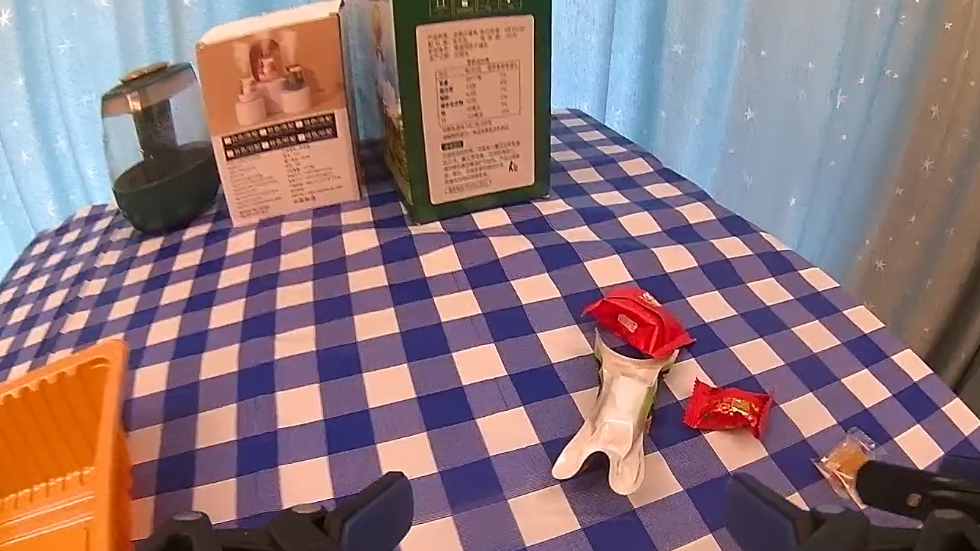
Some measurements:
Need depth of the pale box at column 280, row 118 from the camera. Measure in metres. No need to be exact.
Approx. 0.41 m.

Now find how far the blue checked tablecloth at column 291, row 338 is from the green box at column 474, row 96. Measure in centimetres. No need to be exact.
Approx. 23 cm.

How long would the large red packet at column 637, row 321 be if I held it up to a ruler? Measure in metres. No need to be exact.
Approx. 0.06 m.

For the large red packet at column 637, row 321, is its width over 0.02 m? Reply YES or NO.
YES.

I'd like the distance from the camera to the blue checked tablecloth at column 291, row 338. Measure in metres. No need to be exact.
Approx. 0.33 m.

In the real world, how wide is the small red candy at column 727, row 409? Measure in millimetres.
Approx. 25 mm.

